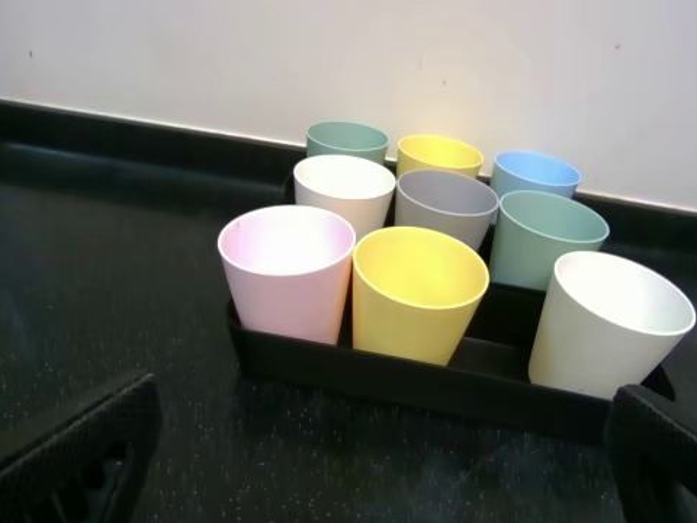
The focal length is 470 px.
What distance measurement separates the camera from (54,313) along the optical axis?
0.324 meters

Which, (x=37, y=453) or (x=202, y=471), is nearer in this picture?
(x=37, y=453)

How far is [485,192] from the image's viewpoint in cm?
34.7

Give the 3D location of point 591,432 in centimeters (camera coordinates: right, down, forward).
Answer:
(14.1, 9.9, 26.7)

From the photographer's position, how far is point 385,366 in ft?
0.857

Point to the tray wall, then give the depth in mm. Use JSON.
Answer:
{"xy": [384, 381], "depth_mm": 270}

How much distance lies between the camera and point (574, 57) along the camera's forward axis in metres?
0.424

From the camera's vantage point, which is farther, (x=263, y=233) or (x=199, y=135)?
(x=199, y=135)

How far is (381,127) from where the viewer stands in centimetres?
49.2

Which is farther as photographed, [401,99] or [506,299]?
[401,99]

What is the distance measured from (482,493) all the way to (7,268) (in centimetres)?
36.8

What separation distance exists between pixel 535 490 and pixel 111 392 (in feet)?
0.762

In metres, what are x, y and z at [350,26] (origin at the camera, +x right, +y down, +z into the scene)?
(0.003, -0.222, 0.445)

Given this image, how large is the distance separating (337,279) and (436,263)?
0.232 ft

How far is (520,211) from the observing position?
0.359 metres

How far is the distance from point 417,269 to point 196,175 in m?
0.331

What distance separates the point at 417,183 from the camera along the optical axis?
366mm

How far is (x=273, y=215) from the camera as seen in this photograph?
0.953ft

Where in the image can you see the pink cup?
(285, 269)
